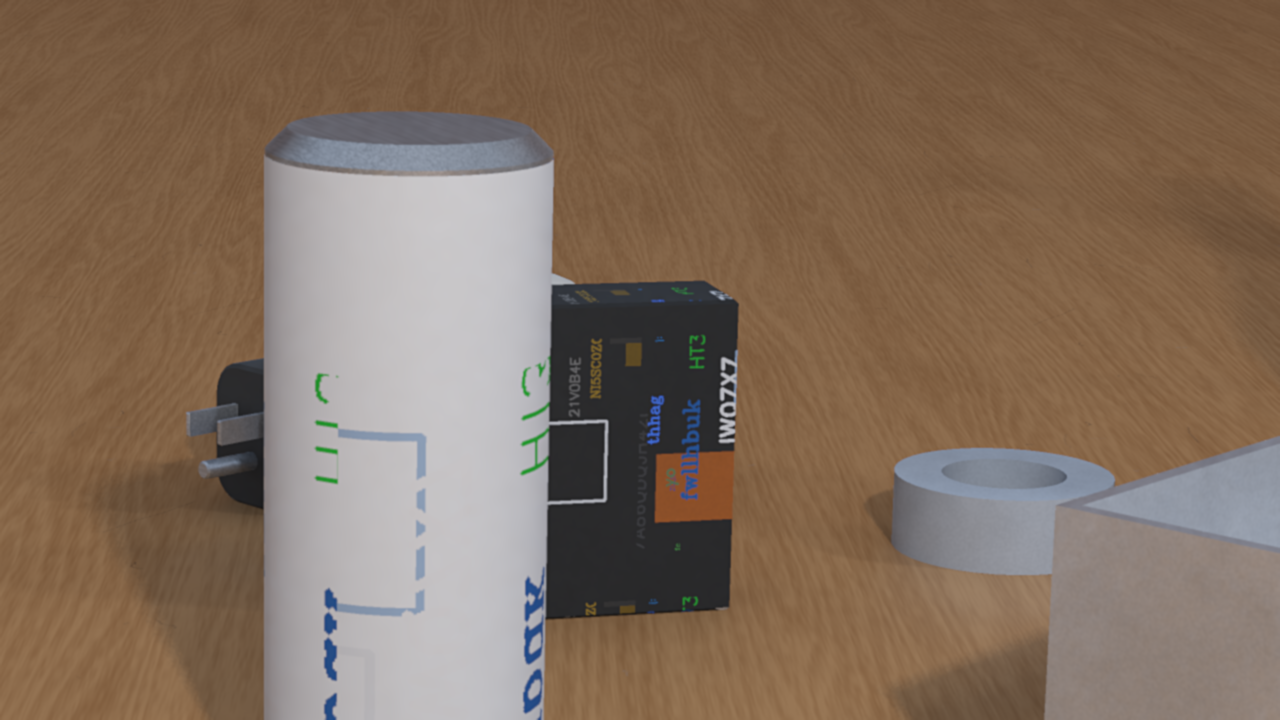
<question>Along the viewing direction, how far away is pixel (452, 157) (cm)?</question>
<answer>57.9</answer>
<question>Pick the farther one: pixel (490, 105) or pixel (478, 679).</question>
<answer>pixel (490, 105)</answer>
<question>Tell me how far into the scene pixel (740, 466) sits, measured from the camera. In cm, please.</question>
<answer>91.7</answer>
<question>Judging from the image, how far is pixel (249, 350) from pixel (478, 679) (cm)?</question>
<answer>47.0</answer>
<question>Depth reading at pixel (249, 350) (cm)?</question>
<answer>105.6</answer>
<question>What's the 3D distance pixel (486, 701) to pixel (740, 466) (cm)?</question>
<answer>32.2</answer>
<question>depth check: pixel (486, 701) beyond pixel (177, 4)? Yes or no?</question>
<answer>No.</answer>
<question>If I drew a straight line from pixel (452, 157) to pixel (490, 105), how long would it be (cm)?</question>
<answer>109.0</answer>
